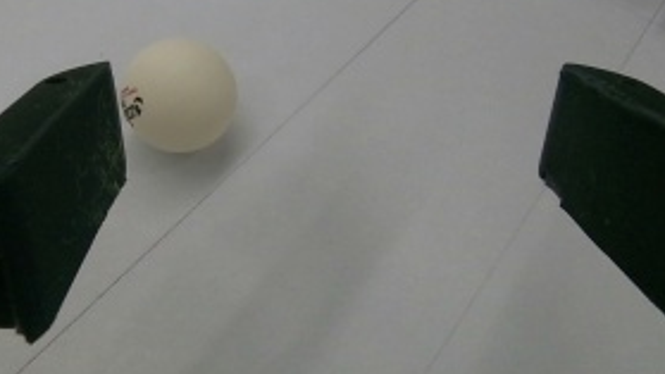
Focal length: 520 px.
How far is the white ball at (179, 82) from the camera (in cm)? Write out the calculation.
Real span ≈ 3.8 cm
Opposite edges: (179, 39), (179, 151)
Apparent span = 151 - 39 = 112 px
Distance from the camera = focal length · real span / apparent span = 520 · 3.8 / 112 = 17.6 cm
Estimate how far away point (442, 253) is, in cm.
17.6
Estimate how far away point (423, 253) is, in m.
0.18
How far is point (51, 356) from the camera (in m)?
0.15
